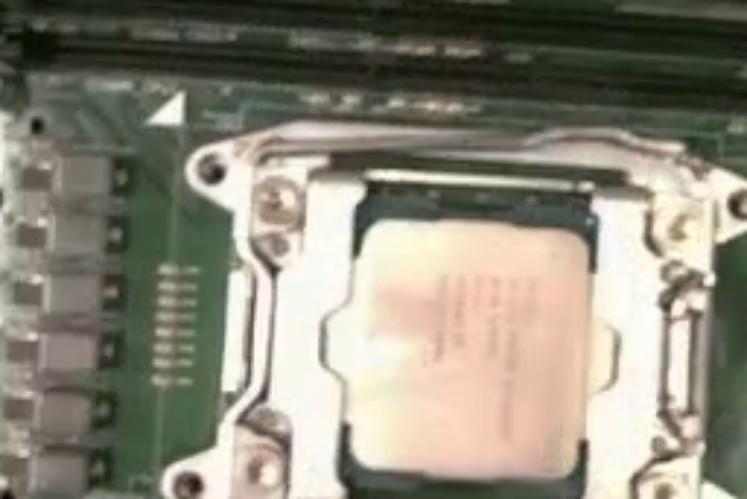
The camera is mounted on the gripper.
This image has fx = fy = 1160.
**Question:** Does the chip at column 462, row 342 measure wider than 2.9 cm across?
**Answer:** yes

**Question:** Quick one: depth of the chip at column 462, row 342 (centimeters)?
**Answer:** 19.7 cm from the camera.

